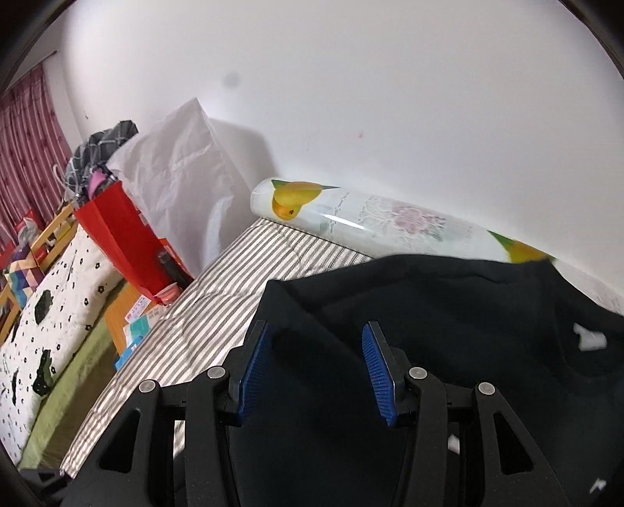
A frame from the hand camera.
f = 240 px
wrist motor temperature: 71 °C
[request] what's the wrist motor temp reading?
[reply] 71 °C
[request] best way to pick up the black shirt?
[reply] pinch a fold of fabric and lift slowly
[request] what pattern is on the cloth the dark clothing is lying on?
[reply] stripes
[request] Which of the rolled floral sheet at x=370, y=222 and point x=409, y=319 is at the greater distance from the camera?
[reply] The farther one is the rolled floral sheet at x=370, y=222.
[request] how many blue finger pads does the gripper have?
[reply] There are two blue pads.
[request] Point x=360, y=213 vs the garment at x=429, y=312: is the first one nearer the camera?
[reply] No
